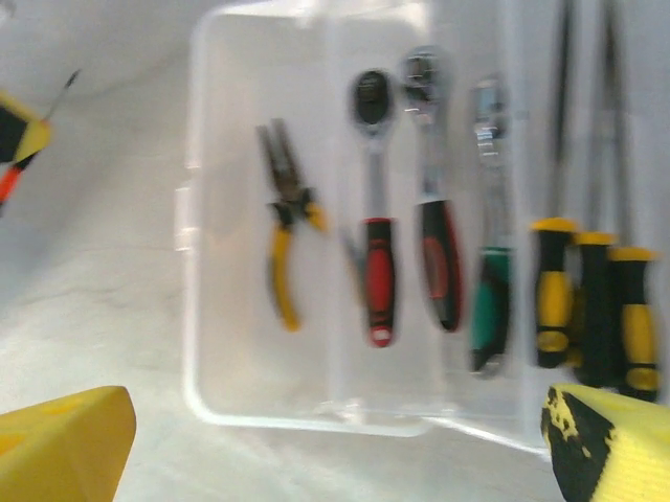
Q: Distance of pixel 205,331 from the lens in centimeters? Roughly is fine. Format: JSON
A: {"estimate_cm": 26}
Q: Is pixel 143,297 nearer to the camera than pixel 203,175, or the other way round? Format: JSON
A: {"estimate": "pixel 203,175"}
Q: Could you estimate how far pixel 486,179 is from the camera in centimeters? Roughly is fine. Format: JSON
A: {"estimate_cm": 21}
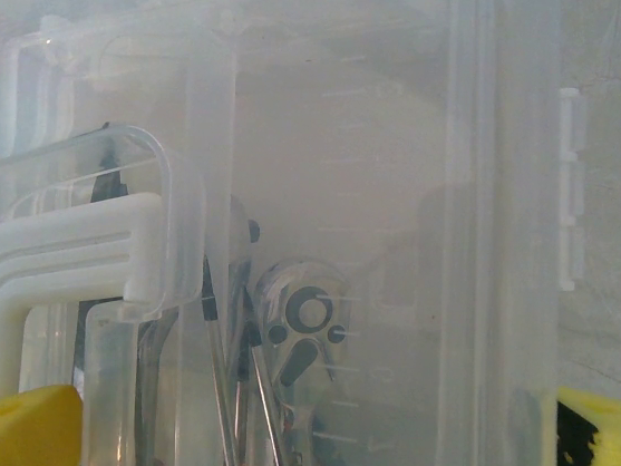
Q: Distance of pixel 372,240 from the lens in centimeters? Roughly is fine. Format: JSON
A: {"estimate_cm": 18}
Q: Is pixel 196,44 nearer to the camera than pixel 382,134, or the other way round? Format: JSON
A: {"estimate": "pixel 382,134"}
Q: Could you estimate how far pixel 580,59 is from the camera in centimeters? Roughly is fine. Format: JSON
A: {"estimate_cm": 17}
